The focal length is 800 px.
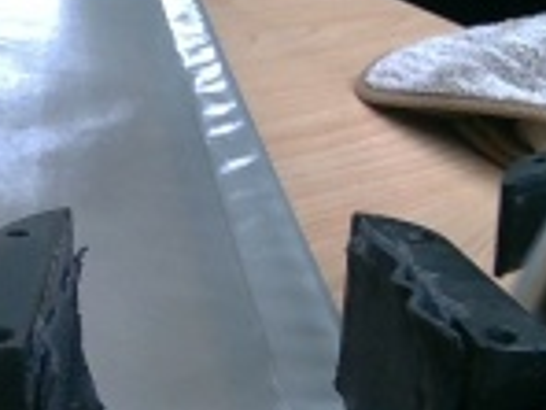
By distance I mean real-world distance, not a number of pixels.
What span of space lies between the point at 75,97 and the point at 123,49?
7.8 cm

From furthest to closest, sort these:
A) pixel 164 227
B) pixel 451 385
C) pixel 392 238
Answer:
pixel 164 227, pixel 392 238, pixel 451 385

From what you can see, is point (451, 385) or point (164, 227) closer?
point (451, 385)

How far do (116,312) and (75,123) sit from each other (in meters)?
0.13

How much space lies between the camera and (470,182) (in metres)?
0.40

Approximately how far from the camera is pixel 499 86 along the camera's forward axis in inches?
16.46

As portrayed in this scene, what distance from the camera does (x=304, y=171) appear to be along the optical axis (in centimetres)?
36.6

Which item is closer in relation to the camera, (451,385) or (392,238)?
(451,385)

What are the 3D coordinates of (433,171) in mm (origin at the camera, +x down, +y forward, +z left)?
(-15, 402, -74)

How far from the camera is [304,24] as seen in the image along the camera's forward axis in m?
0.56

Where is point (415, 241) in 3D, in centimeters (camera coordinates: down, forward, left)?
(0.5, 9.9, -1.6)

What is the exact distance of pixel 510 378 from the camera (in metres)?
0.08

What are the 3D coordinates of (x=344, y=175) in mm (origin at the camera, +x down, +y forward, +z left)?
(-13, 374, -30)

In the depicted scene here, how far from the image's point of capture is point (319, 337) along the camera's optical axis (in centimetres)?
26.4

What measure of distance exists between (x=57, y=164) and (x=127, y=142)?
0.135 ft

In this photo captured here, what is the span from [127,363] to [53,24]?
0.903 feet

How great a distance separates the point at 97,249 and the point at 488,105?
0.22m

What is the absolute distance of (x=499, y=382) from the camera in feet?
0.25

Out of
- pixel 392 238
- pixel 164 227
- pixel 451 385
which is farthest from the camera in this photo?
pixel 164 227

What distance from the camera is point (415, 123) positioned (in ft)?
1.48

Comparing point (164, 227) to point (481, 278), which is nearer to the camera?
point (481, 278)

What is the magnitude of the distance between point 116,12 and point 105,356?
30.9 centimetres

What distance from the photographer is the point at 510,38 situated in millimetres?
441
